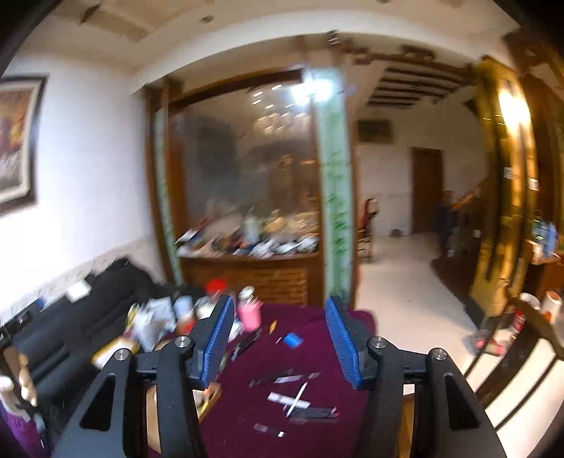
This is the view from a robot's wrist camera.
[INFO] Distance (the surface at [391, 241], the surface at [152, 143]) (m): 4.44
[INFO] d_depth(the surface at [152, 143], the surface at [234, 62]) (m): 0.29
[INFO] the surface at [361, 281] / the surface at [233, 282] distance (m): 1.81
[INFO] the surface at [345, 141] z distance from camera (m): 1.36
